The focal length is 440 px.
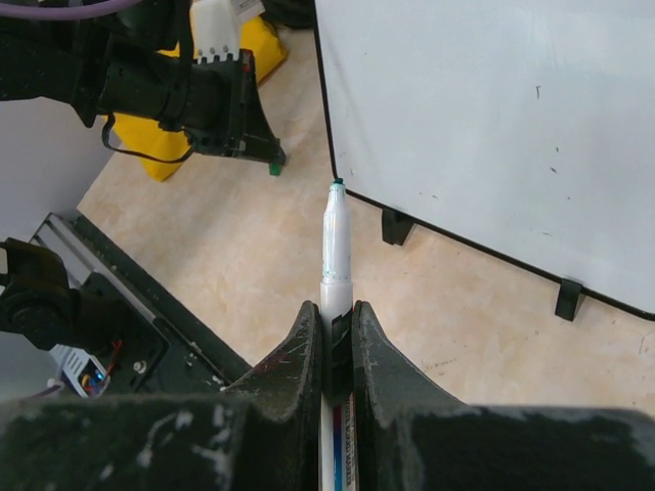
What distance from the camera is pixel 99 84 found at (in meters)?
0.337

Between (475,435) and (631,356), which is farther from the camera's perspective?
(631,356)

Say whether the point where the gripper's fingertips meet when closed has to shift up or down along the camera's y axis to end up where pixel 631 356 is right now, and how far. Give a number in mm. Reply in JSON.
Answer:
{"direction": "down", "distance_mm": 53}

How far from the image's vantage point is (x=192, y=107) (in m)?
0.398

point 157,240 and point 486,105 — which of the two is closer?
point 486,105

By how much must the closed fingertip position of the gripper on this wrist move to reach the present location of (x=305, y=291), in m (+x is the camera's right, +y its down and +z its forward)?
(-0.026, 0.023, 0.287)

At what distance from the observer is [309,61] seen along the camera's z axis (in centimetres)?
57.0

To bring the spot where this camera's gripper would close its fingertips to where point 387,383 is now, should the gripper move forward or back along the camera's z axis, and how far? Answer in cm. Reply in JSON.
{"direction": "back", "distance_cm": 6.9}

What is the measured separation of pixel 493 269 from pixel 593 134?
0.143 m

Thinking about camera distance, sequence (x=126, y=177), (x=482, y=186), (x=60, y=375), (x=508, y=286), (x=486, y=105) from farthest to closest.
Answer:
(x=126, y=177)
(x=60, y=375)
(x=508, y=286)
(x=482, y=186)
(x=486, y=105)

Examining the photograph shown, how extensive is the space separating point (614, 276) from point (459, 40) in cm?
17.4

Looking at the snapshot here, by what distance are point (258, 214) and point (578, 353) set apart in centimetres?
34.9

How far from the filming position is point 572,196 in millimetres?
258

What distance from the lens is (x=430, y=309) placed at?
0.364 metres

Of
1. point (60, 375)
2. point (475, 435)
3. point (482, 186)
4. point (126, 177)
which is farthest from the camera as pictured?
point (126, 177)

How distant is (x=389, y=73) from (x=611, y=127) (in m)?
0.155

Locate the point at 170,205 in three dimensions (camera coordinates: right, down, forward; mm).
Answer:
(-207, -53, 598)

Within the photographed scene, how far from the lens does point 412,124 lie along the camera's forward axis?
32.5cm

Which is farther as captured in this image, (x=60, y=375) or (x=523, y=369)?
(x=60, y=375)

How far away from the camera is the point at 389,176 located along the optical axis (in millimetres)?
372

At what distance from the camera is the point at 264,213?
1.657ft

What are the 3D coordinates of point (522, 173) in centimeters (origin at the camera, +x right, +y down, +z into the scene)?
(12.5, -4.6, 27.6)

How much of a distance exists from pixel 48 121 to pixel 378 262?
0.584 metres

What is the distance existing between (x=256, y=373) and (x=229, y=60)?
0.389m

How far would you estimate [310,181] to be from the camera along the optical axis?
1.600 feet

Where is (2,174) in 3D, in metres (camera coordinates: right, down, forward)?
(-0.481, -0.105, 0.681)

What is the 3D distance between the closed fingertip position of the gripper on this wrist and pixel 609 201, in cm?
18.8
